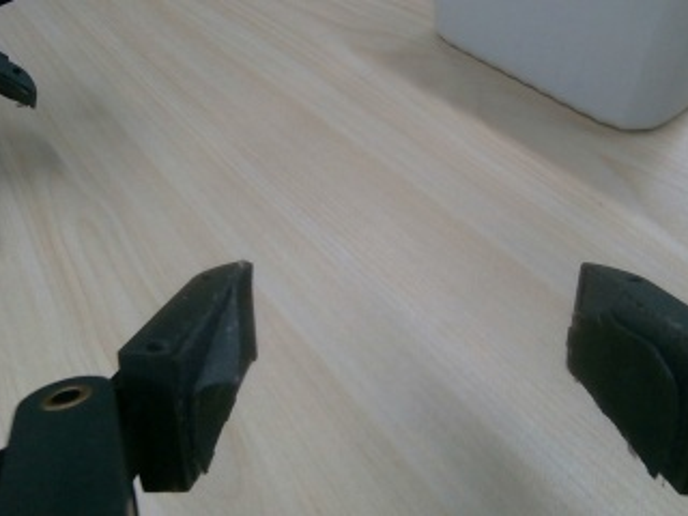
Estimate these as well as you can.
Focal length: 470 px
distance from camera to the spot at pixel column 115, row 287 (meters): 0.205
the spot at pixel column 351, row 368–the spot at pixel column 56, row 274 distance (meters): 0.143
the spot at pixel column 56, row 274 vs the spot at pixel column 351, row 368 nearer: spot at pixel column 351, row 368
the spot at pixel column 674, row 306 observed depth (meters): 0.073
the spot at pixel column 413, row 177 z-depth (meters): 0.212
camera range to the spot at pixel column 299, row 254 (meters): 0.198
